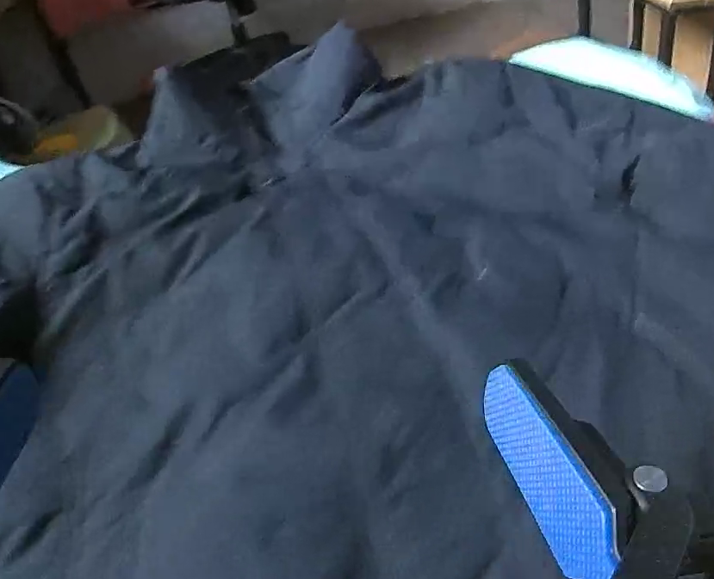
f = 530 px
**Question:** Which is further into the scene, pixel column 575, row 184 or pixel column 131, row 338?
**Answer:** pixel column 575, row 184

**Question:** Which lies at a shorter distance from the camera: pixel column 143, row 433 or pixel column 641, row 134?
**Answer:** pixel column 143, row 433

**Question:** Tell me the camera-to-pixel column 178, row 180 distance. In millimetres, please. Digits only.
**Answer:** 403

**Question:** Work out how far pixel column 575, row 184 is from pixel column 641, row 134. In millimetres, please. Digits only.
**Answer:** 71

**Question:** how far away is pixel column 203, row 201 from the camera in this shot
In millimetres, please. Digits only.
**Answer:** 391

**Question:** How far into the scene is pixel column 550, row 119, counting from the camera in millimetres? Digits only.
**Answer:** 406

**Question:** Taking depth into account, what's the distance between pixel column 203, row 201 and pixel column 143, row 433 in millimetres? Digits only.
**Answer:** 193

